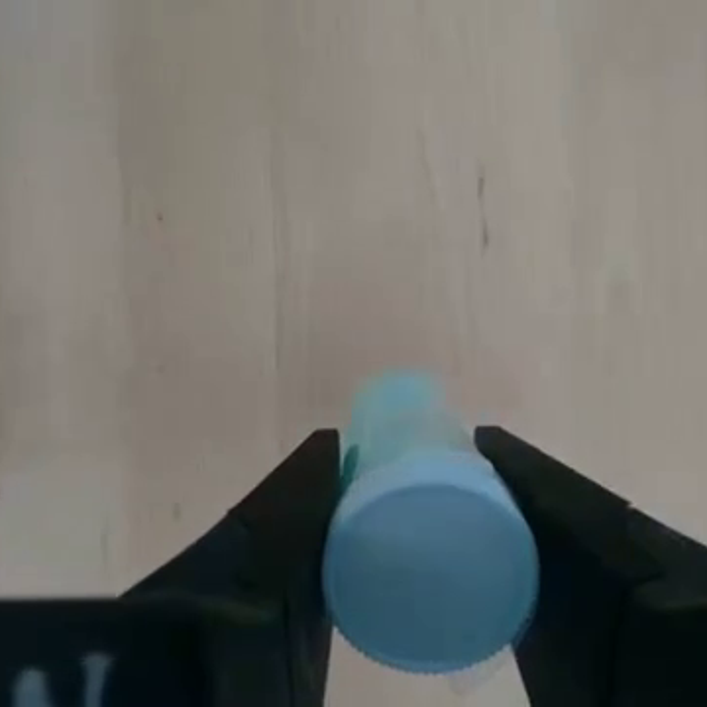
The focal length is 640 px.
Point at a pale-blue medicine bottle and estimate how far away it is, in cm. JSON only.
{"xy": [425, 550], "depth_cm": 7.3}
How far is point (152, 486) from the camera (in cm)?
20.3
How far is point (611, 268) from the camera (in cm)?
20.2
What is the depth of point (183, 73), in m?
0.199
